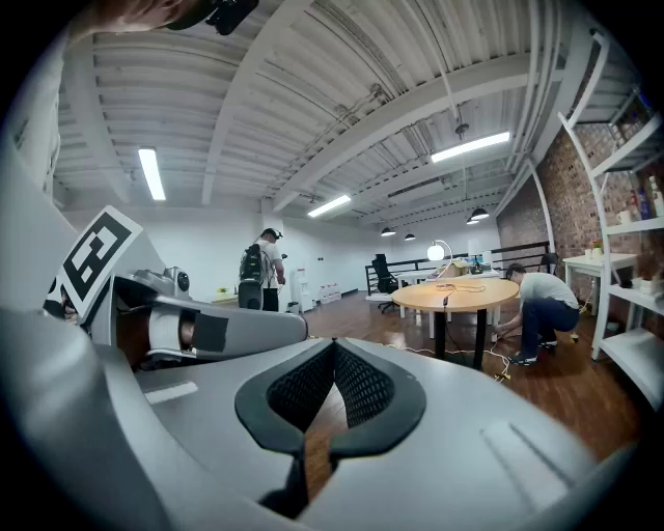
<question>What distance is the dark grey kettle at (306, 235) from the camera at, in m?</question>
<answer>not in this picture</answer>
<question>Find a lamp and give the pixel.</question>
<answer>(438, 252)</answer>
